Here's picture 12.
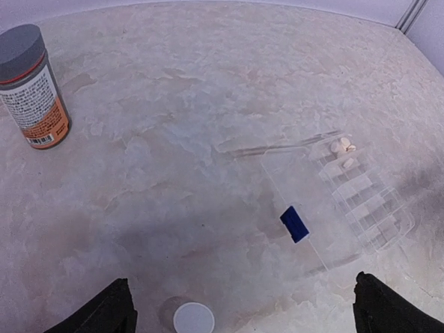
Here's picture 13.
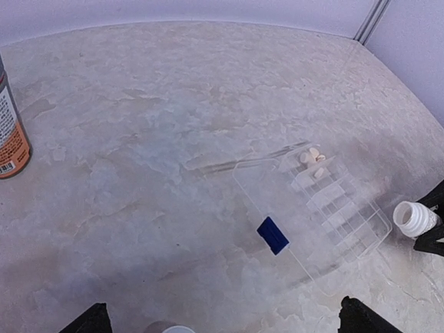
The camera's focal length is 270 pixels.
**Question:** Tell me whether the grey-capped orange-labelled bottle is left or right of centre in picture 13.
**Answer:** left

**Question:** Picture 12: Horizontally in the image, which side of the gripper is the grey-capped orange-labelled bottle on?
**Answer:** left

